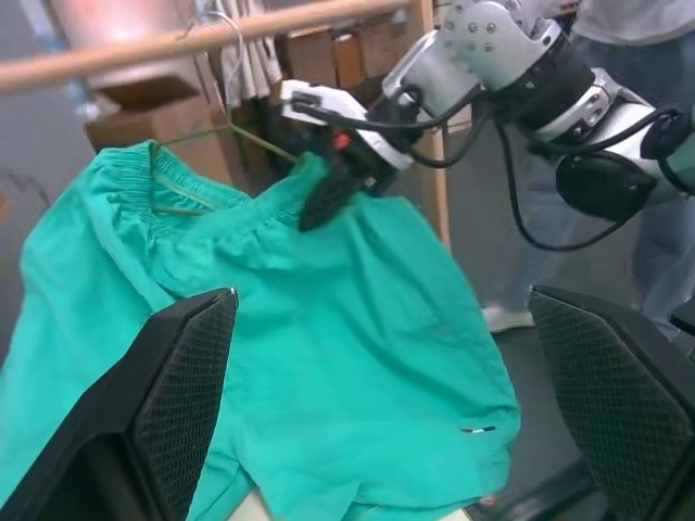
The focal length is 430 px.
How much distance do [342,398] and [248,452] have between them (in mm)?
81

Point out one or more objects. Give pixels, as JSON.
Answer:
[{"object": "wire hanger", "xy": [179, 211]}]

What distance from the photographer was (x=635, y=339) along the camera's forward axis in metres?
0.072

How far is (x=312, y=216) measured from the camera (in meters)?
0.351

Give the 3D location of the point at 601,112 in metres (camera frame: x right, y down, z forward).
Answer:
(0.183, -0.109, 0.306)

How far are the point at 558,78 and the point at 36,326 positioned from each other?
403 millimetres

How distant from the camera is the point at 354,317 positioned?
0.368 metres

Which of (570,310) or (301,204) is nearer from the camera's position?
(570,310)

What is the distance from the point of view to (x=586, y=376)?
0.082 m

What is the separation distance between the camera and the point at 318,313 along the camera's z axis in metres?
0.373

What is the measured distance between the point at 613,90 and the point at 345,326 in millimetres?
273

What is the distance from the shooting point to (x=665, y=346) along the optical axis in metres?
0.070

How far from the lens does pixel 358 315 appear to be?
367mm

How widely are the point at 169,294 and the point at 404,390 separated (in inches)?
7.92

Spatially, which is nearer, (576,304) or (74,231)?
(576,304)

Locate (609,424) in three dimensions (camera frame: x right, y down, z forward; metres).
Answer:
(0.046, 0.029, 0.075)

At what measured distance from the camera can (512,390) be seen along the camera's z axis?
342mm
